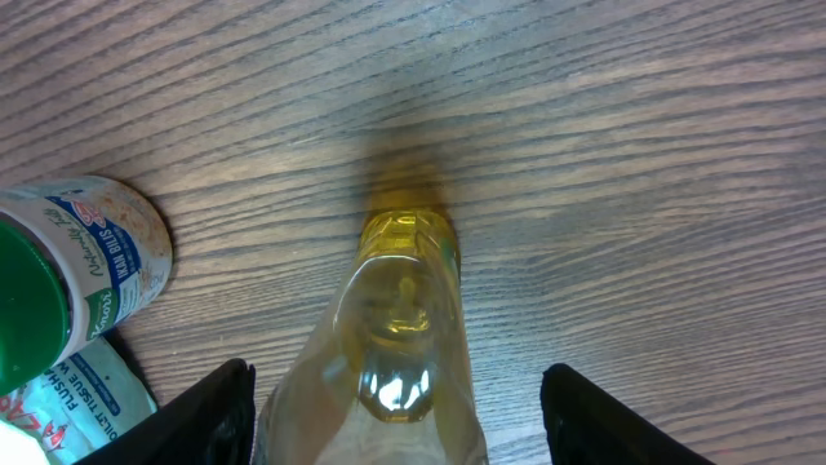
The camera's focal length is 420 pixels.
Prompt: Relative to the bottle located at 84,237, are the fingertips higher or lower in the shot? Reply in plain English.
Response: The fingertips are lower in the shot.

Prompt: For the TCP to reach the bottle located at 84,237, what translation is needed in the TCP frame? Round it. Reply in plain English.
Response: Getting the fingertips onto the bottle located at 84,237 requires moving 0.12 metres to the left, 0.01 metres up and 0.06 metres forward.

